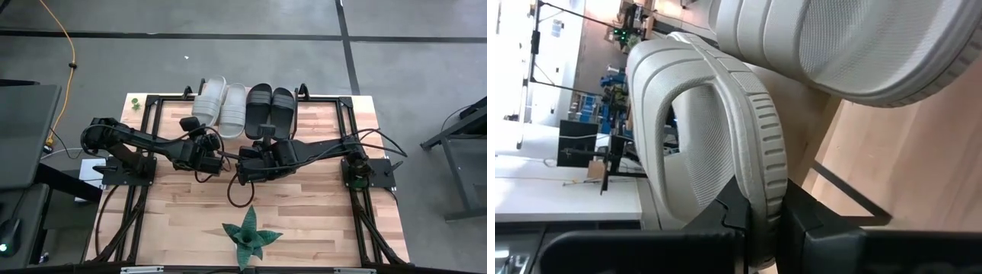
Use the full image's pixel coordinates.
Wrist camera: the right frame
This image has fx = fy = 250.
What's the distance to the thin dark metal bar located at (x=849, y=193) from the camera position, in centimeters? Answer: 29.4 cm
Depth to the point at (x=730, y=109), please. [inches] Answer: 3.3 in
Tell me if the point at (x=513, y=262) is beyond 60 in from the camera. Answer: Yes
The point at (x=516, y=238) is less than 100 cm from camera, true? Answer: No
